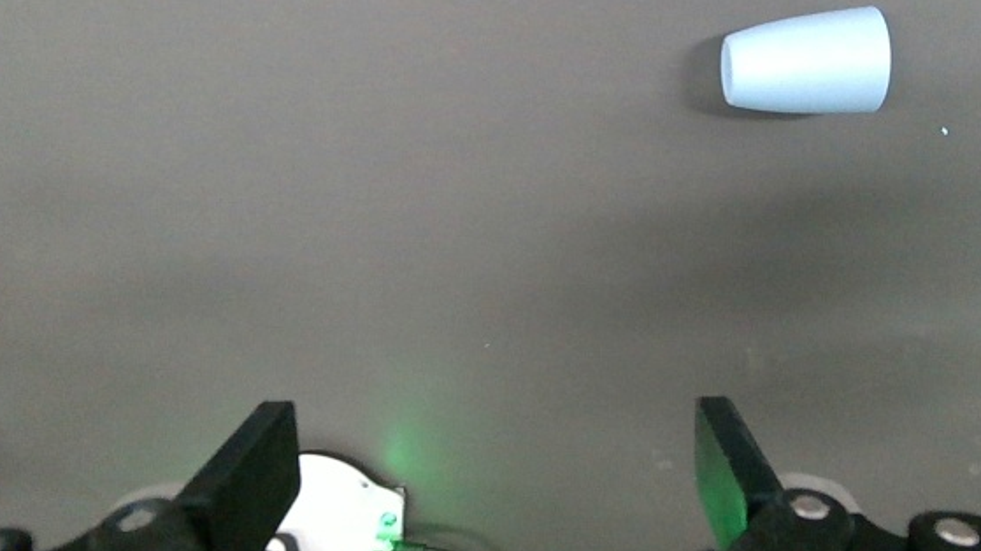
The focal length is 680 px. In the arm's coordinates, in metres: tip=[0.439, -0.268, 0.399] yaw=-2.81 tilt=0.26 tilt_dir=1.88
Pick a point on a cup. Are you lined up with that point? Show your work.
Cup: at (823, 64)
Going straight down, the gripper lands at: (531, 90)
Error right in the picture ≈ 0.209 m
Error up in the picture ≈ 0.029 m
Picture right, in the arm's axes = (cos(yaw), sin(yaw)) = (cos(-2.81), sin(-2.81)) = (-0.946, -0.326)
Picture up, in the arm's axes = (-sin(yaw), cos(yaw)) = (0.326, -0.946)
Move = error right * picture right + error up * picture up = 0.209 * (-0.946, -0.326) + 0.029 * (0.326, -0.946) = (-0.188, -0.096) m
New position = tip + move = (0.439, -0.268) + (-0.188, -0.096) = (0.251, -0.364) m
Distance to move = sqrt((-0.188)^2 + (-0.096)^2) = 0.211 m
Lined up (within 0.02 m)? 0.211 >= 0.02, so no
